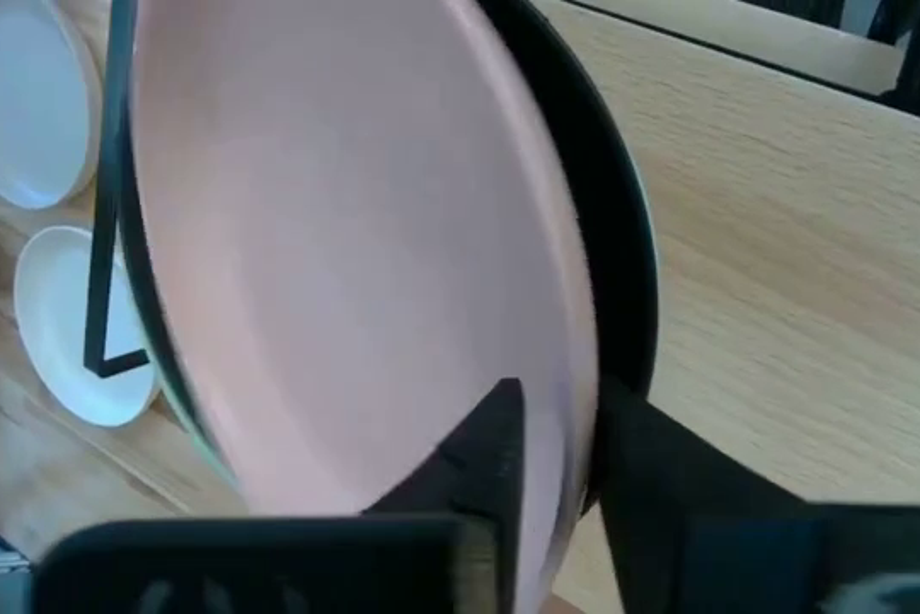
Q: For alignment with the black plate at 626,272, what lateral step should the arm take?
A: 0.014 metres right
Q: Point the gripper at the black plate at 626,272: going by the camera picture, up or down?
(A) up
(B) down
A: A
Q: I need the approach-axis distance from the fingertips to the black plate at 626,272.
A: 0.010 metres
